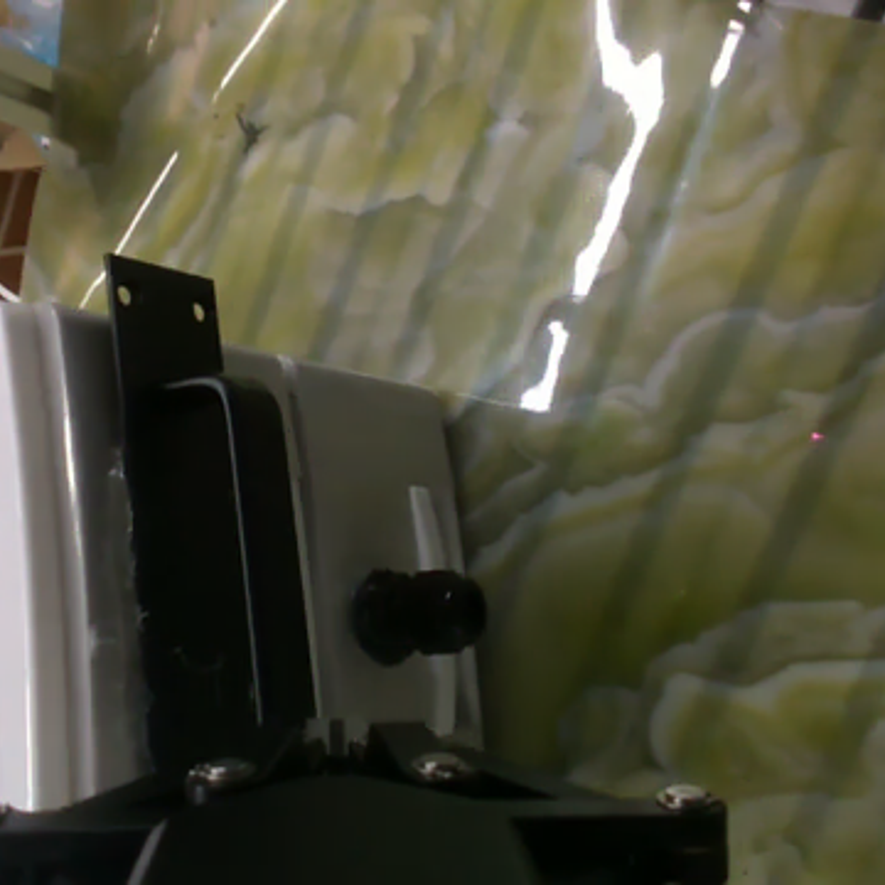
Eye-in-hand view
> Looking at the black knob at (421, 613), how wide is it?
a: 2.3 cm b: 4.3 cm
a
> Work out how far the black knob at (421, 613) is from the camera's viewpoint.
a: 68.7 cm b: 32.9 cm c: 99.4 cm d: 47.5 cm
b
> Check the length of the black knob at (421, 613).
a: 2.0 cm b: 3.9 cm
b
